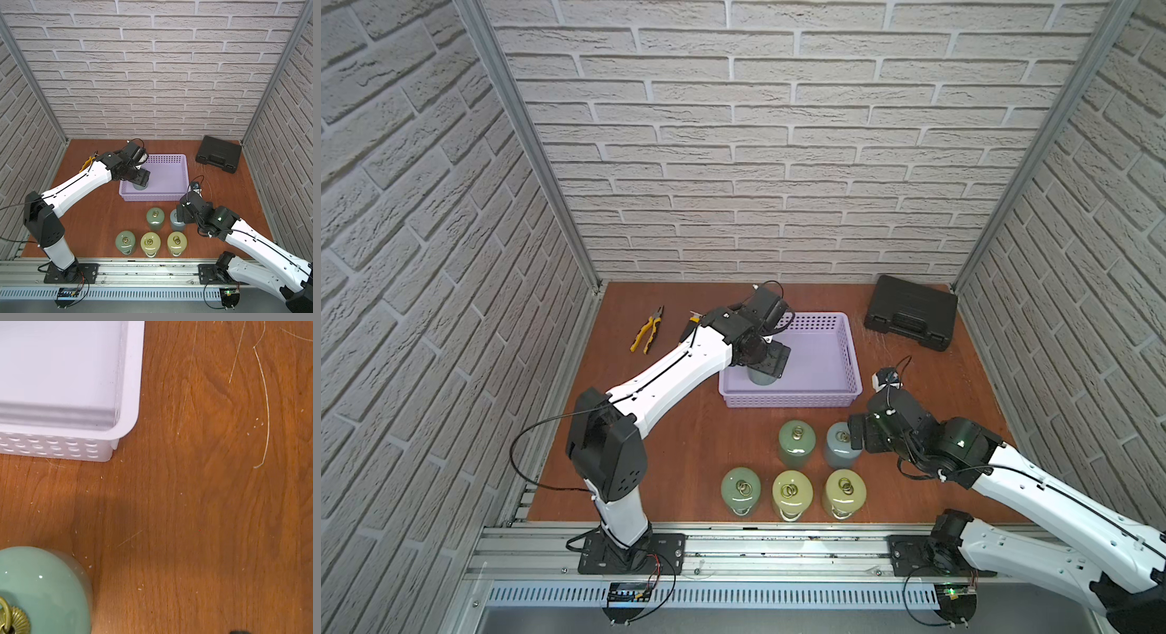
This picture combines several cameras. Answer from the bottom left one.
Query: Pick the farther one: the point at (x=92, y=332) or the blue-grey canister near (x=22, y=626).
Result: The point at (x=92, y=332) is the farther one.
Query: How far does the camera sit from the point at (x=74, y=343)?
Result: 27.4cm, roughly.
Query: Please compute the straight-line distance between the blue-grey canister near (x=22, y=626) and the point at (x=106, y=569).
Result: About 10.6cm apart.
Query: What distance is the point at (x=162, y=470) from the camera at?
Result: 26.3cm or so.
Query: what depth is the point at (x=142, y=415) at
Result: Looks like 27.2cm.
